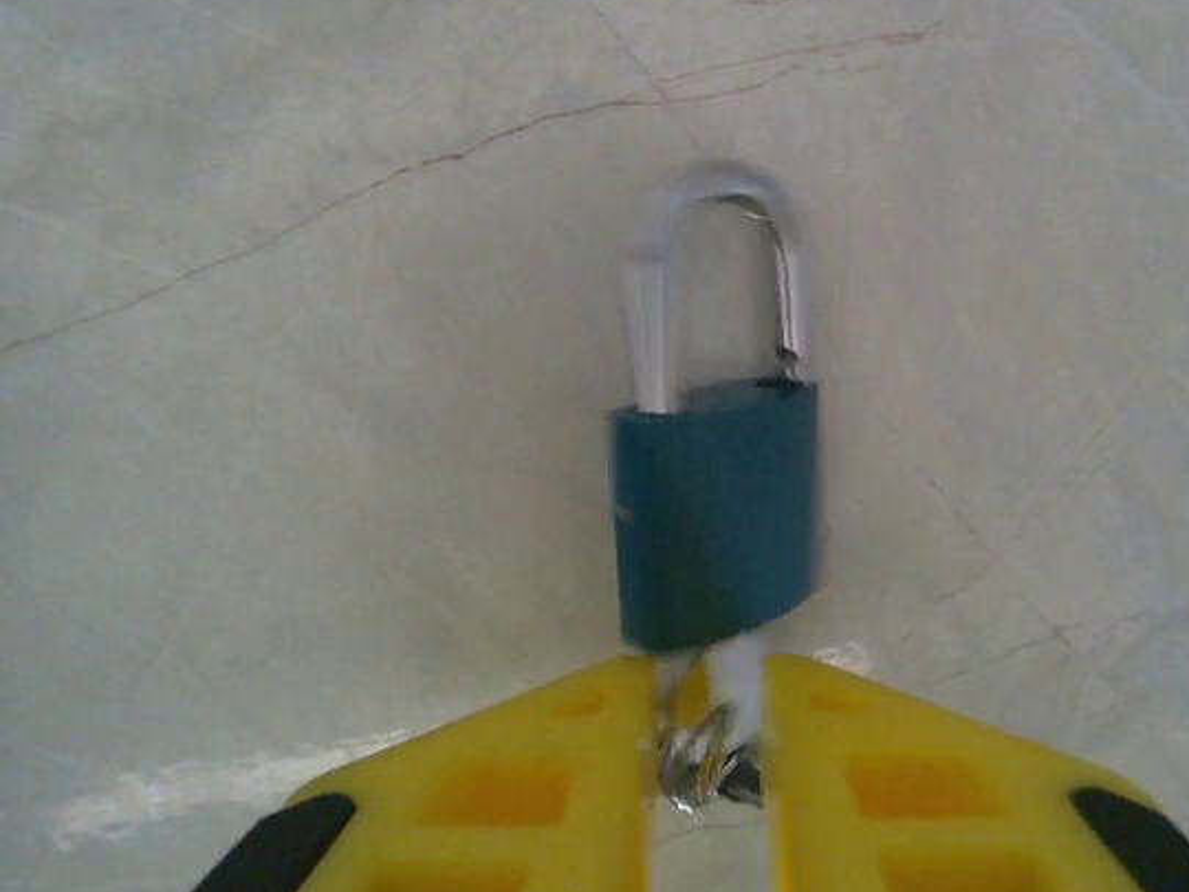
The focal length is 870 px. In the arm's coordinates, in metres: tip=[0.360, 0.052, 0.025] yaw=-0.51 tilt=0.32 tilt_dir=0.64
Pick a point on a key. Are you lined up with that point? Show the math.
Key: at (696, 765)
Spot straight below the gripper: (702, 678)
Gap right in the image ~ -0.001 m
Gap up in the image ~ -0.011 m
Image right, in the arm's axes = (cos(yaw), sin(yaw)) = (cos(-0.51), sin(-0.51)) = (0.873, -0.488)
Image up, in the arm's axes = (-sin(yaw), cos(yaw)) = (0.488, 0.873)
Move = gap right * image right + gap up * image up = -0.001 * (0.873, -0.488) + (-0.011) * (0.488, 0.873) = (-0.006, -0.009) m
Target = tip + move = (0.360, 0.052) + (-0.006, -0.009) = (0.354, 0.043) m
Distance to move = sqrt((-0.006)**2 + (-0.009)**2) = 0.011 m
Lined up (within 0.02 m)? 0.011 < 0.02, so yes
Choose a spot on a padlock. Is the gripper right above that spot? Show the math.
Padlock: at (714, 516)
Spot straight below the gripper: (702, 678)
Gap right in the image ~ 0.001 m
Gap up in the image ~ 0.020 m
Image right, in the arm's axes = (cos(yaw), sin(yaw)) = (cos(-0.51), sin(-0.51)) = (0.873, -0.488)
Image up, in the arm's axes = (-sin(yaw), cos(yaw)) = (0.488, 0.873)
Move = gap right * image right + gap up * image up = 0.001 * (0.873, -0.488) + 0.020 * (0.488, 0.873) = (0.011, 0.017) m
Target = tip + move = (0.360, 0.052) + (0.011, 0.017) = (0.371, 0.069) m
Distance to move = sqrt(0.011**2 + 0.017**2) = 0.02025 m
Lined up (within 0.02 m)? 0.02025 >= 0.02, so no
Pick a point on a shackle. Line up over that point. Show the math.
Shackle: at (716, 197)
Spot straight below the gripper: (702, 678)
Gap right in the image ~ 0.003 m
Gap up in the image ~ 0.053 m
Image right, in the arm's axes = (cos(yaw), sin(yaw)) = (cos(-0.51), sin(-0.51)) = (0.873, -0.488)
Image up, in the arm's axes = (-sin(yaw), cos(yaw)) = (0.488, 0.873)
Move = gap right * image right + gap up * image up = 0.003 * (0.873, -0.488) + 0.053 * (0.488, 0.873) = (0.028, 0.045) m
Target = tip + move = (0.360, 0.052) + (0.028, 0.045) = (0.388, 0.097) m
Distance to move = sqrt(0.028**2 + 0.045**2) = 0.053 m
Lined up already (within 0.02 m)? 0.053 >= 0.02, so no
